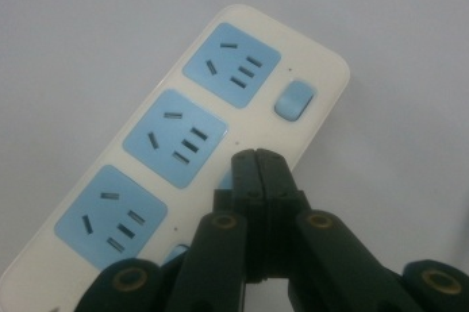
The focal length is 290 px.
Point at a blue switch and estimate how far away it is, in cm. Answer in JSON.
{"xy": [296, 96], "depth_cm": 12.2}
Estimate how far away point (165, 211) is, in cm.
11.2
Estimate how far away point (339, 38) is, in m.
0.173
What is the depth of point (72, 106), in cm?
15.5
